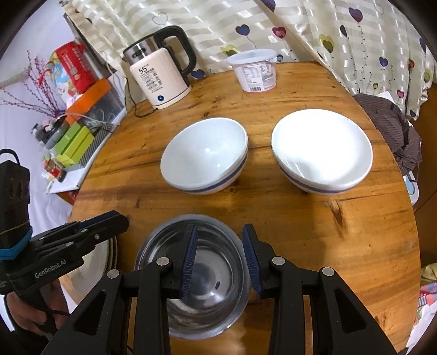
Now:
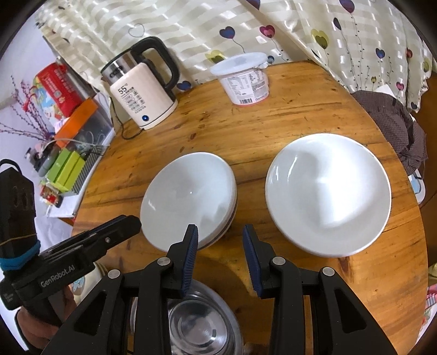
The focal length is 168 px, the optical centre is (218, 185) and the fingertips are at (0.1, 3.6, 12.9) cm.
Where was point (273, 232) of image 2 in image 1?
[275, 186]
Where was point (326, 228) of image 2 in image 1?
[320, 184]
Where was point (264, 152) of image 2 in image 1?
[269, 128]
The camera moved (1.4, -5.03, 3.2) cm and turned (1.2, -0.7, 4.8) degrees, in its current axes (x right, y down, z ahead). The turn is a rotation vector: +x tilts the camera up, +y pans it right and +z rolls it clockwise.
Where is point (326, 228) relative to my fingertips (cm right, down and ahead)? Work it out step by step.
In image 1: (320, 184)
Lens distortion: too large to triangulate
Estimated depth ≈ 12.8 cm
Right of the camera ≈ 10.0 cm
Down from the camera ≈ 3.9 cm
From the fingertips = (right, down, depth) - fingertips = (10.0, 3.9, 12.8) - (0.1, 3.6, 12.9) = (9.9, 0.3, -0.1) cm
If I closed now, would that point be between the fingertips? no
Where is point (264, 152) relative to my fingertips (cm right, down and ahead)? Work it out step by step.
In image 1: (269, 128)
Lens distortion: too large to triangulate
Estimated depth ≈ 22.9 cm
Right of the camera ≈ 6.6 cm
Down from the camera ≈ -4.6 cm
From the fingertips = (right, down, depth) - fingertips = (6.6, -4.6, 22.9) - (0.1, 3.6, 12.9) = (6.5, -8.2, 10.0) cm
If I closed now, would that point be between the fingertips? no
